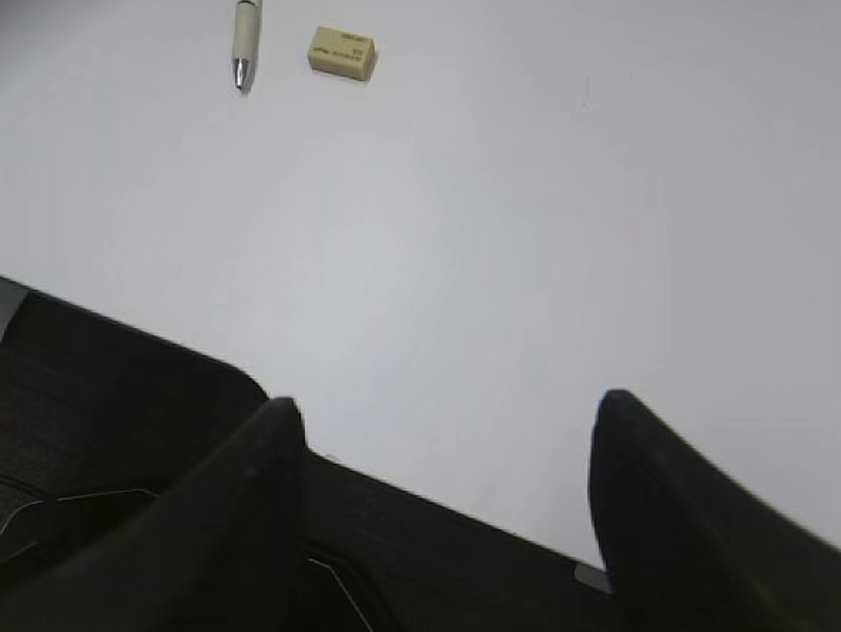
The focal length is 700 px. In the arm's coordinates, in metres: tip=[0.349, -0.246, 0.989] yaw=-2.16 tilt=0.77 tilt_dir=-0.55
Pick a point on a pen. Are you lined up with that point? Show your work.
Pen: at (245, 44)
Going straight down, the gripper lands at: (463, 511)
Error right in the image ≈ -0.114 m
Error up in the image ≈ 0.248 m
Image right, in the arm's axes = (cos(yaw), sin(yaw)) = (cos(-2.16), sin(-2.16)) = (-0.556, -0.831)
Image up, in the arm's axes = (-sin(yaw), cos(yaw)) = (0.831, -0.556)
Move = error right × image right + error up × image up = -0.114 × (-0.556, -0.831) + 0.248 × (0.831, -0.556) = (0.269, -0.043) m
Goal = tip + move = (0.349, -0.246) + (0.269, -0.043) = (0.618, -0.289) m
Length of the move = √(0.269² + (-0.043)²) = 0.272 m
Lined up (within 0.02 m)? 0.272 ≥ 0.02, so no
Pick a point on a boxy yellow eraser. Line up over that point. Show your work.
Boxy yellow eraser: at (337, 52)
Going straight down, the gripper lands at: (463, 511)
Error right in the image ≈ -0.063 m
Error up in the image ≈ 0.240 m
Image right, in the arm's axes = (cos(yaw), sin(yaw)) = (cos(-2.16), sin(-2.16)) = (-0.556, -0.831)
Image up, in the arm's axes = (-sin(yaw), cos(yaw)) = (0.831, -0.556)
Move = error right × image right + error up × image up = -0.063 × (-0.556, -0.831) + 0.240 × (0.831, -0.556) = (0.234, -0.081) m
Goal = tip + move = (0.349, -0.246) + (0.234, -0.081) = (0.583, -0.327) m
Length of the move = √(0.234² + (-0.081)²) = 0.248 m
Already lined up (within 0.02 m)? 0.248 ≥ 0.02, so no
